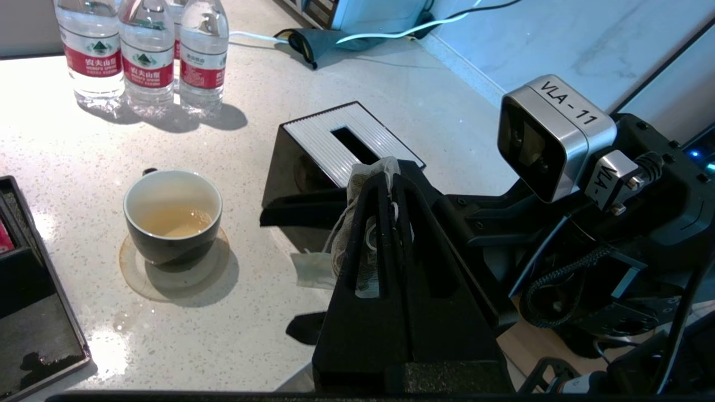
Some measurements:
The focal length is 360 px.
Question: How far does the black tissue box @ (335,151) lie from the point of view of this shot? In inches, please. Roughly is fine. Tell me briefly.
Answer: Maybe 16 in.

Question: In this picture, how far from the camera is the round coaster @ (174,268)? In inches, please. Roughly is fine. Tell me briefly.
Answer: Estimated at 16 in.

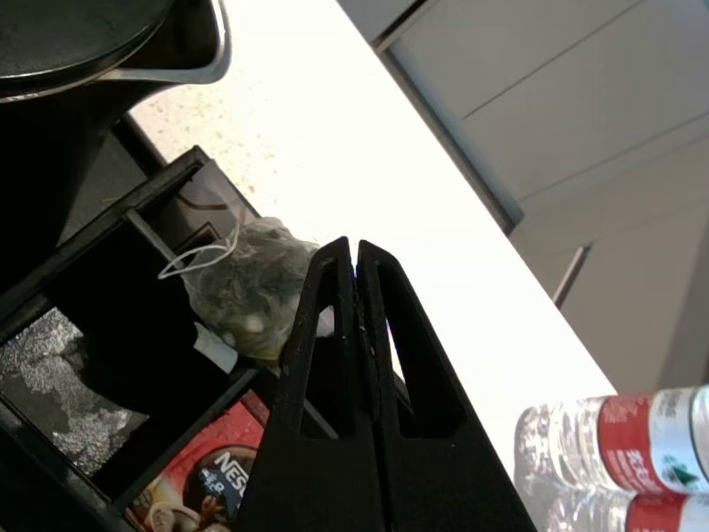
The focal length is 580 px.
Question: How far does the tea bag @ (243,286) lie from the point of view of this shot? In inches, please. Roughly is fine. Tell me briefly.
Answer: Maybe 8 in.

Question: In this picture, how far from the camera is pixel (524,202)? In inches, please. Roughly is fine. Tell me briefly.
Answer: Estimated at 80 in.

